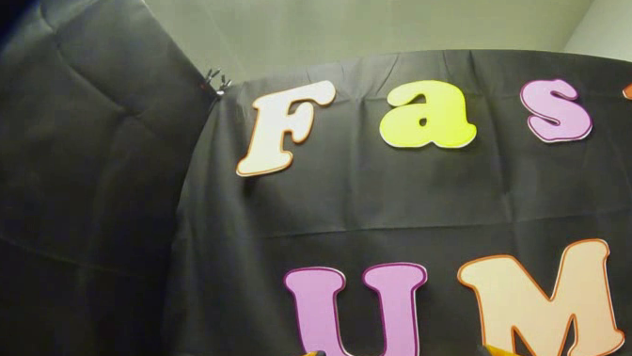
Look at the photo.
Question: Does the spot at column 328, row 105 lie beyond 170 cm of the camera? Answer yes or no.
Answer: No.

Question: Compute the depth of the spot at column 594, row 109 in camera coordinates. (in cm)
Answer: Approx. 51.3 cm.

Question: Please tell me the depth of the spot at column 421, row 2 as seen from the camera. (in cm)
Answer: Approx. 161.4 cm.

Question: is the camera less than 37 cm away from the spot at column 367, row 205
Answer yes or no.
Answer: No.

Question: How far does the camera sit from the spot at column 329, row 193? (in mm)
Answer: Approx. 638 mm.

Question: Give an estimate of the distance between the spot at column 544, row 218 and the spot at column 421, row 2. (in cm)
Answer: Approx. 186.2 cm.

